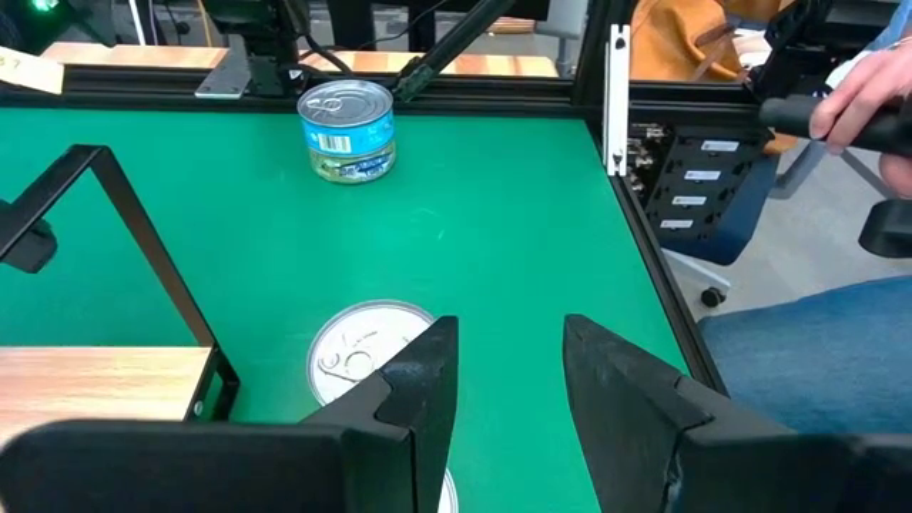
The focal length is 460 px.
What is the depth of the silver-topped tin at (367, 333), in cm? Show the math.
Actual size ≈ 7.8 cm
Endpoints: (307, 377), (409, 304)
Size in pixels = √((409 − 307)² + (377 − 304)²) = 125 px
Distance = focal length × actual size / size in pixels = 460 × 7.8 / 125 = 28.7 cm
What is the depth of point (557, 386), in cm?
30.8
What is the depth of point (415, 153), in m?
0.479
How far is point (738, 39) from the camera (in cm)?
96.9
